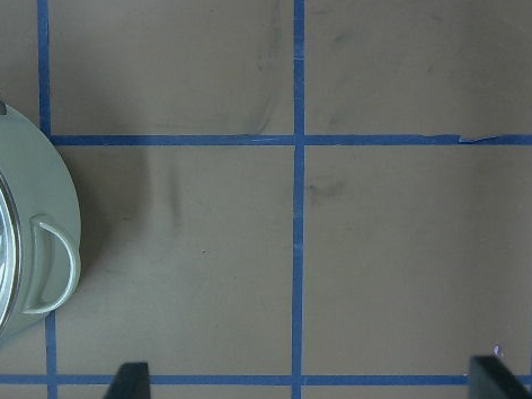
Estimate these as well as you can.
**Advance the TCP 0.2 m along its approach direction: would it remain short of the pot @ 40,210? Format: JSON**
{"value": true}

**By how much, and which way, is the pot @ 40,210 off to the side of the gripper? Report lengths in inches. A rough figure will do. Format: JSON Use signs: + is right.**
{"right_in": -7}

